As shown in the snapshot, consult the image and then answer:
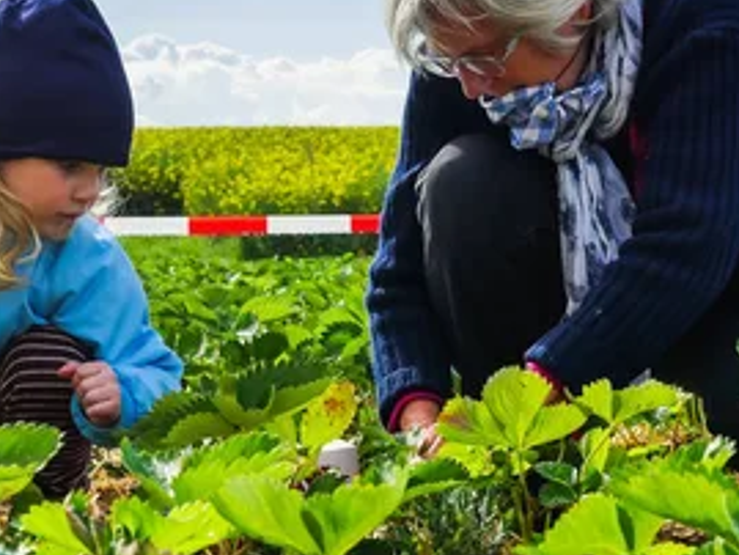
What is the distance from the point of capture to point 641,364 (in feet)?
8.57

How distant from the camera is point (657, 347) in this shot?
261 cm

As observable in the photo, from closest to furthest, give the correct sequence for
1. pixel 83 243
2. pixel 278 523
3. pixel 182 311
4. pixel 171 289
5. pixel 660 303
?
pixel 278 523 → pixel 660 303 → pixel 83 243 → pixel 182 311 → pixel 171 289

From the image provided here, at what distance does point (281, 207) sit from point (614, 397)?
15.5 meters

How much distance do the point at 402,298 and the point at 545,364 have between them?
0.55 metres

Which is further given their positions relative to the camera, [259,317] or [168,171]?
[168,171]

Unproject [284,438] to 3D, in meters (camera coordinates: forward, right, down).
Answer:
(1.87, -0.10, 0.19)

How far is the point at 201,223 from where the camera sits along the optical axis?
9965 millimetres

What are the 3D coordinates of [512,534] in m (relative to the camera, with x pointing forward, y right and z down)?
(2.23, 0.20, 0.36)

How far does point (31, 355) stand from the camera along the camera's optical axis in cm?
288

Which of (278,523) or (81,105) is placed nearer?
(278,523)

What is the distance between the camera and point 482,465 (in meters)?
2.12

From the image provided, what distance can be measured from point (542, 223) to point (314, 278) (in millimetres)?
3312

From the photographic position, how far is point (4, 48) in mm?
2882

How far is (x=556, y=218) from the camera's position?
299 centimetres

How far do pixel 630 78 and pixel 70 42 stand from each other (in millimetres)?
1044

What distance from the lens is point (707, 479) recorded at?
3.48 ft

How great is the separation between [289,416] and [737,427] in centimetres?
126

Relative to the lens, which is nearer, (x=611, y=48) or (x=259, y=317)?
(x=611, y=48)

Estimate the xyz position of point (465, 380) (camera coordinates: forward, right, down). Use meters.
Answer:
(3.11, 0.19, 0.20)

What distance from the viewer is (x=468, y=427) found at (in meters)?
1.89

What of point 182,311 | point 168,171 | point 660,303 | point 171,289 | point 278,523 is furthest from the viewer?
point 168,171

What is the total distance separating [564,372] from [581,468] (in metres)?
0.35
